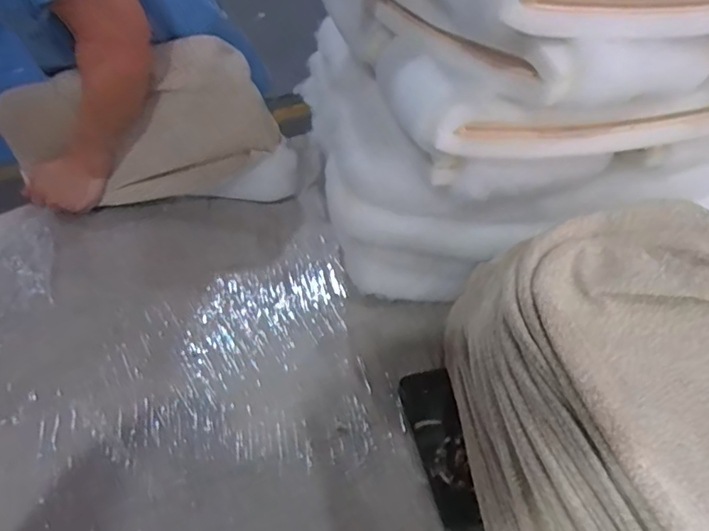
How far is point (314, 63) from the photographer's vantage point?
31.43 inches

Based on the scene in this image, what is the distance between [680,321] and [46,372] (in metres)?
0.701

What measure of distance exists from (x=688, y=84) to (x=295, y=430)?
0.502 m

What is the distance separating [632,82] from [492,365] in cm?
25.0

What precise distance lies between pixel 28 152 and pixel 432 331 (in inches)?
26.85

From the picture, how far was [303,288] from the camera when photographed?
762 mm

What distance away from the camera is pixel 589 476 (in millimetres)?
343

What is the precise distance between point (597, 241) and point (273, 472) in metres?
0.396

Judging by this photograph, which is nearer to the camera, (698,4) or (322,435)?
(698,4)

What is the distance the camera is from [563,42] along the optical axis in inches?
14.67

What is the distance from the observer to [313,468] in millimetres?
557

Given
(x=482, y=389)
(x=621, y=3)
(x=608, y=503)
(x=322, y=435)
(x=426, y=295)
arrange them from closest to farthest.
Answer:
(x=608, y=503) → (x=621, y=3) → (x=482, y=389) → (x=322, y=435) → (x=426, y=295)

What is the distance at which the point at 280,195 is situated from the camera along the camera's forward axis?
847 mm

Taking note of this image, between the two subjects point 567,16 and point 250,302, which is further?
point 250,302

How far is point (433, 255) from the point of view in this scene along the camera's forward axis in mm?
636

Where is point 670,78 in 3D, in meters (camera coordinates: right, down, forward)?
(0.251, -0.149, 0.413)

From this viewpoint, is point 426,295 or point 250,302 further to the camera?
point 250,302

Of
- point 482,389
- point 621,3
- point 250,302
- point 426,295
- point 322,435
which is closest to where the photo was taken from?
point 621,3

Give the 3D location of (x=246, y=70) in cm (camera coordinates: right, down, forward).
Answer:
(-15.0, -27.2, 71.3)

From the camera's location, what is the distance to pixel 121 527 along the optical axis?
0.537 metres

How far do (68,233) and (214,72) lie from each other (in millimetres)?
357

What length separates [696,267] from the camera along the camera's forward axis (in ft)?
1.373

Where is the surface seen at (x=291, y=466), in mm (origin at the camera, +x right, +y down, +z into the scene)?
(-68, 216, 560)
